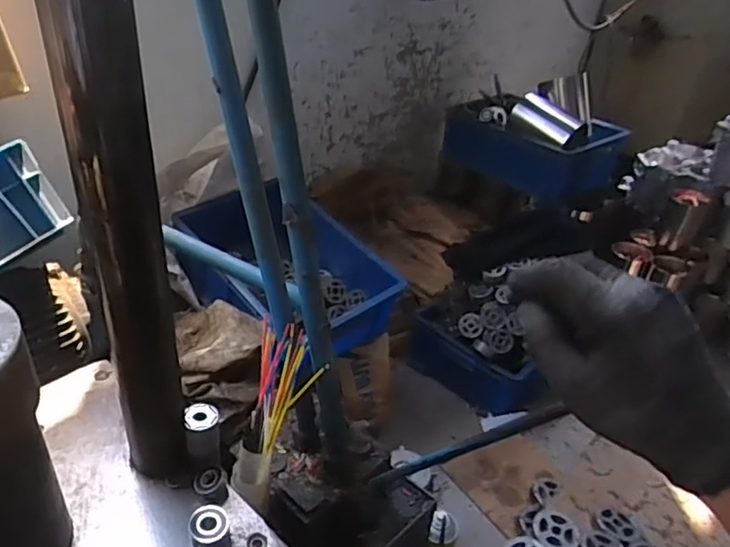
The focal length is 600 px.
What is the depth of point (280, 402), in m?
0.687
